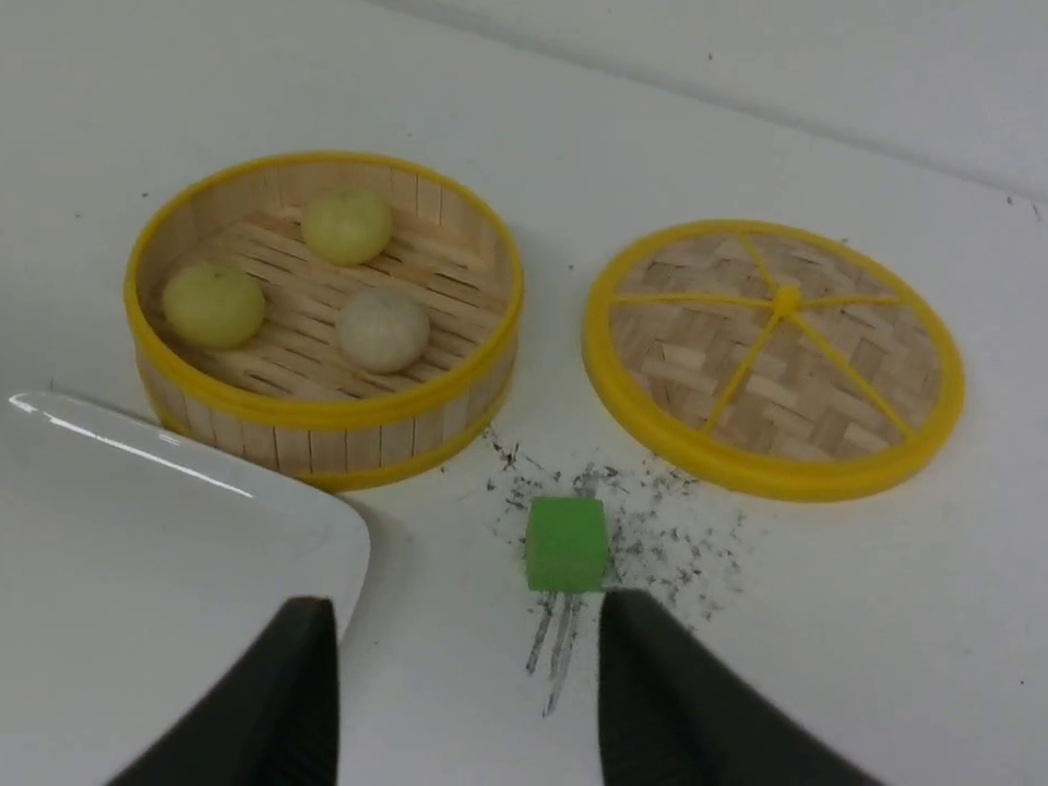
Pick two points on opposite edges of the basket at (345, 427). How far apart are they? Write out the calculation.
Physical size ~ 20.8 cm
Edge pixels: (129, 320), (517, 320)
Size in pixels = 517 - 129 = 388 px
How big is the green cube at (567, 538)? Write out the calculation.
Physical size ~ 4.6 cm
Edge pixels: (567, 498), (567, 592)
Size in pixels = 592 - 498 = 94 px
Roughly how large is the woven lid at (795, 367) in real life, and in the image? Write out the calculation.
Physical size ~ 21.5 cm
Edge pixels: (589, 303), (957, 418)
Size in pixels = sqrt((957 - 589)**2 + (418 - 303)**2) = 386 px
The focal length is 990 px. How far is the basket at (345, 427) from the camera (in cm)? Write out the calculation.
Depth = focal length * physical size / size in pixels = 990 * 20.8 / 388 = 53.1 cm
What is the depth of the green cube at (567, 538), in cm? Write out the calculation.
Depth = focal length * physical size / size in pixels = 990 * 4.6 / 94 = 48.4 cm
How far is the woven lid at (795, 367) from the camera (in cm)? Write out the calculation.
Depth = focal length * physical size / size in pixels = 990 * 21.5 / 386 = 55.1 cm
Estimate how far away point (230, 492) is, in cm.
52.1
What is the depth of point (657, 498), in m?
0.535
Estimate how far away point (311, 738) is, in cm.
9.8
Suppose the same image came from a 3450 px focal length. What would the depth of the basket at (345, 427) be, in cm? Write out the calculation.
Depth = focal length * physical size / size in pixels = 3450 * 20.8 / 388 = 184.9 cm
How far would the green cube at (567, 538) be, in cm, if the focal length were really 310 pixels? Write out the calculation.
Depth = focal length * physical size / size in pixels = 310 * 4.6 / 94 = 15.2 cm
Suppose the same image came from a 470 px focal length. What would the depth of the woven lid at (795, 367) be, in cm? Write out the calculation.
Depth = focal length * physical size / size in pixels = 470 * 21.5 / 386 = 26.2 cm
